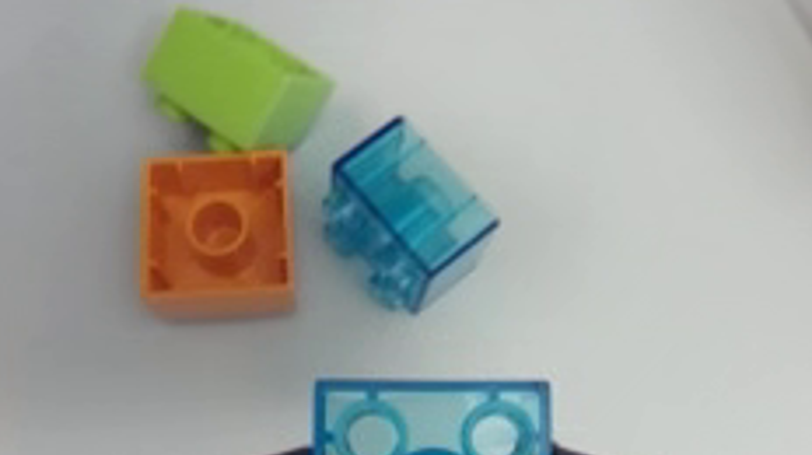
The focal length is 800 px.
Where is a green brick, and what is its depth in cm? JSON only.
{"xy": [232, 85], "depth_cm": 16.1}
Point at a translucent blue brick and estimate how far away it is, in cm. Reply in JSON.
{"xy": [432, 449], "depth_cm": 9.8}
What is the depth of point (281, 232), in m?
0.17
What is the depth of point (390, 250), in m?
0.16
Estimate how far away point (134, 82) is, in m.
0.19
